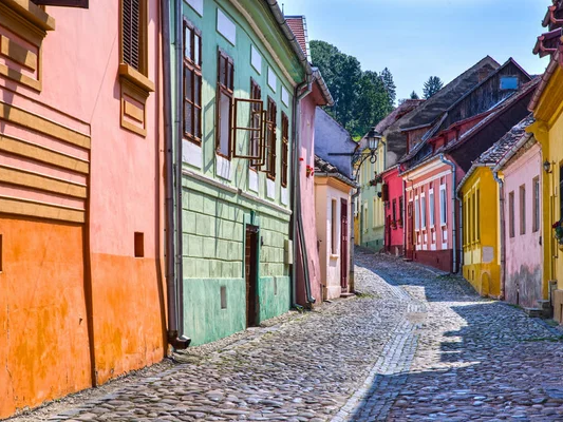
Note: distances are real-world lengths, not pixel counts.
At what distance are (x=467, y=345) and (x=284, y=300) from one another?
686 centimetres

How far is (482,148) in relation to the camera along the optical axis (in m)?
35.4

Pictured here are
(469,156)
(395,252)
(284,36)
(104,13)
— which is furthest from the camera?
(395,252)

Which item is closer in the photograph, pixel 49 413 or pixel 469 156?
pixel 49 413

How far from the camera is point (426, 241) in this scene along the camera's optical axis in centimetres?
4141

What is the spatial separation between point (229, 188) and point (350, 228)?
47.4 feet

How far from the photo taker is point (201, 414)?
25.3 ft

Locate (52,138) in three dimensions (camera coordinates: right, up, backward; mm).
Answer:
(-1896, 598, -8278)

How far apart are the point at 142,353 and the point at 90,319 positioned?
159cm

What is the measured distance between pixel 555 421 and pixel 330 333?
8.27m

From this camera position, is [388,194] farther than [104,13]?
Yes

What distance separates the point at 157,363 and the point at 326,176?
15237mm

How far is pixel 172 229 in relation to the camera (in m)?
11.5

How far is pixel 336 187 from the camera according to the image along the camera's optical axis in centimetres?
2748

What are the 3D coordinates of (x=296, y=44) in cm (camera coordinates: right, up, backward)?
(28, 319, -1921)

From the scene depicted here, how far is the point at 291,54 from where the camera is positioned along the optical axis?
19923 mm

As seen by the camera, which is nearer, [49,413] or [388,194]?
[49,413]

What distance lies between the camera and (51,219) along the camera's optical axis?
8.21m

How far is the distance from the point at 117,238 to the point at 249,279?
757cm

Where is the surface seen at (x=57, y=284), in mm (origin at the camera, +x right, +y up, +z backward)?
(-1840, -603, -8224)

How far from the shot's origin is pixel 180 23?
1192 centimetres

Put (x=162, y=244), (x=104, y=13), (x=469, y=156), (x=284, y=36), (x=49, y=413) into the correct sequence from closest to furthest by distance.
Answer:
(x=49, y=413) → (x=104, y=13) → (x=162, y=244) → (x=284, y=36) → (x=469, y=156)

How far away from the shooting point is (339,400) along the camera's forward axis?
28.7ft
